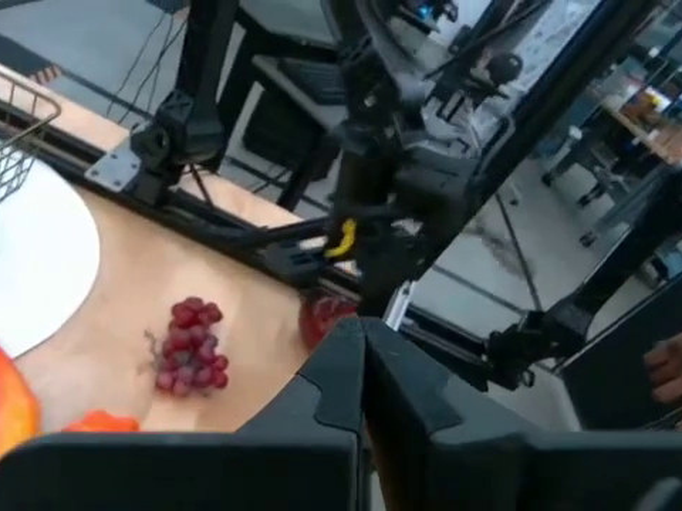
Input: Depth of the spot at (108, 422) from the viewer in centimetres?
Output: 35.5 cm
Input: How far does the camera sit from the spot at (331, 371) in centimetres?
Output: 7.6 cm
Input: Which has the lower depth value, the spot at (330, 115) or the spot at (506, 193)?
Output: the spot at (330, 115)
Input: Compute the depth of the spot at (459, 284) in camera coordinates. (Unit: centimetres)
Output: 274.4 cm
